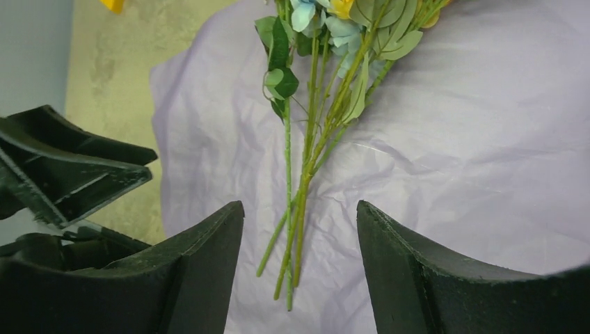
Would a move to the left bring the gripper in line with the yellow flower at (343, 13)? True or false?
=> False
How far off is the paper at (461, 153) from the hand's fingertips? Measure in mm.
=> 199 millimetres
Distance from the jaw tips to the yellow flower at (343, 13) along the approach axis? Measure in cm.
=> 21.1 centimetres
